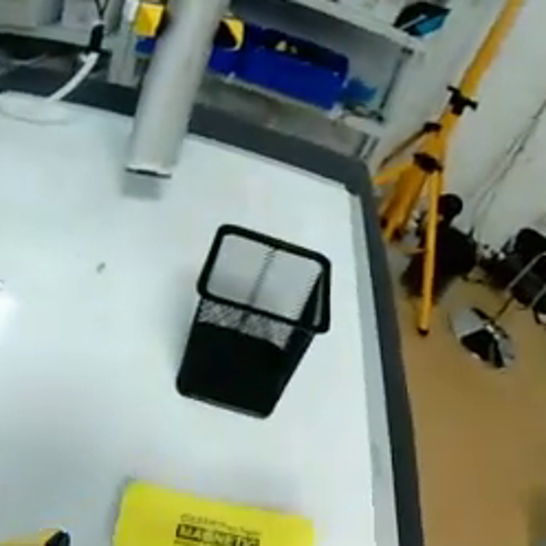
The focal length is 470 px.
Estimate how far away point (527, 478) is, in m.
1.555
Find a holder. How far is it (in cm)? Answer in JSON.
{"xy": [258, 315], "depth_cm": 25.5}
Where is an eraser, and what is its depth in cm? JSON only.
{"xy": [210, 540], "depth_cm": 22.4}
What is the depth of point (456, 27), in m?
1.820
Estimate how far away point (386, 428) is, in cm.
36.7
